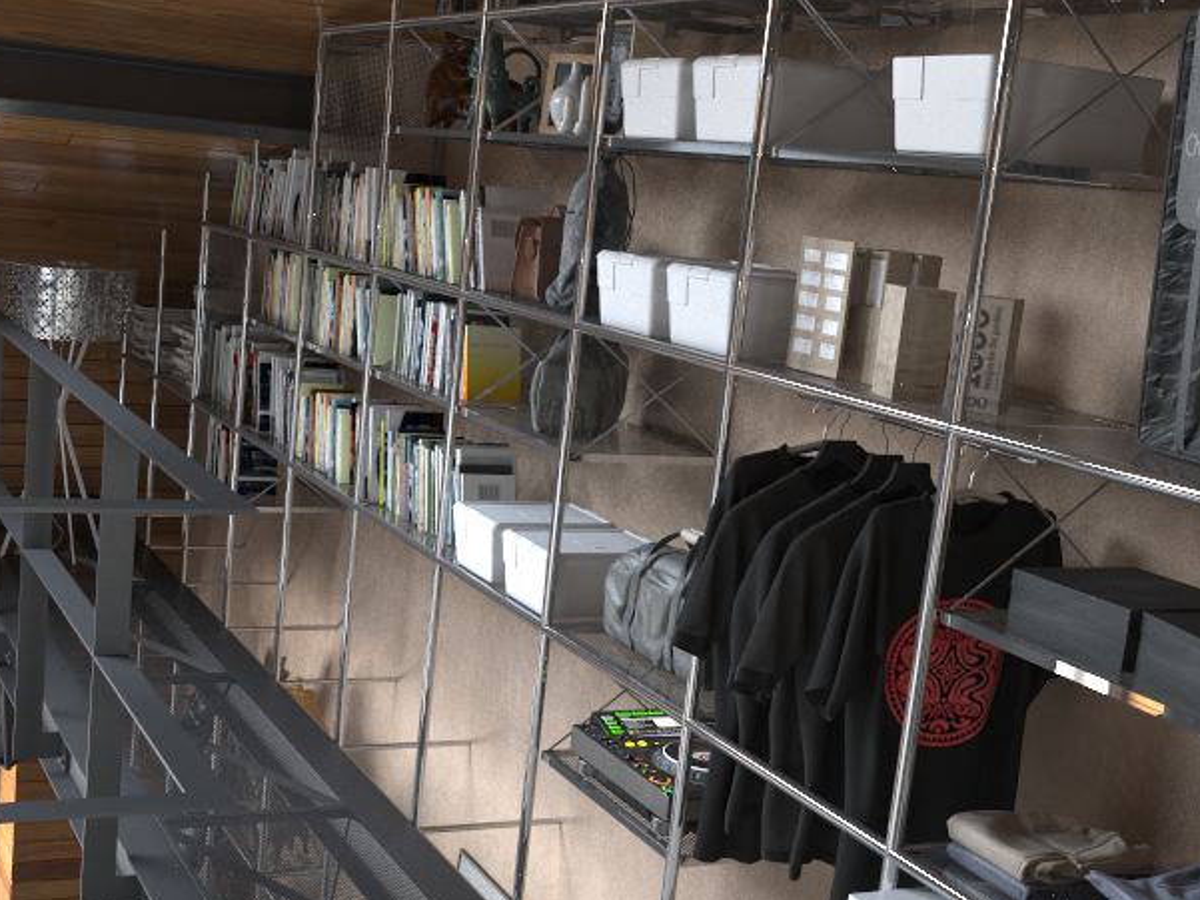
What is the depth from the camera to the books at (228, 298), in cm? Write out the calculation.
Edges: (204, 298), (258, 301)
True size parallel to the image plane ≈ 18.2 cm
Size in pixels = sqrt((258 - 204)^2 + (301 - 298)^2) = 54 px
Focal length ≈ 1770 px
Distance = focal length * true size / size in pixels = 1770 * 18.2 / 54 = 596.6 cm
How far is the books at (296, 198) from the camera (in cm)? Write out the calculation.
Edges: (301, 152), (295, 243)
True size parallel to the image plane ≈ 26.0 cm
Size in pixels = sqrt((301 - 295)^2 + (243 - 152)^2) = 91 px
Distance = focal length * true size / size in pixels = 1770 * 26.0 / 91 = 505.7 cm
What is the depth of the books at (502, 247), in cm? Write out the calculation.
Edges: (500, 211), (493, 293)
True size parallel to the image plane ≈ 17.7 cm
Size in pixels = sqrt((500 - 493)^2 + (293 - 211)^2) = 82 px
Distance = focal length * true size / size in pixels = 1770 * 17.7 / 82 = 382.1 cm
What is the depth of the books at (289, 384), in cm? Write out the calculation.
Edges: (299, 362), (276, 441)
True size parallel to the image plane ≈ 24.6 cm
Size in pixels = sqrt((299 - 276)^2 + (441 - 362)^2) = 82 px
Distance = focal length * true size / size in pixels = 1770 * 24.6 / 82 = 531.0 cm
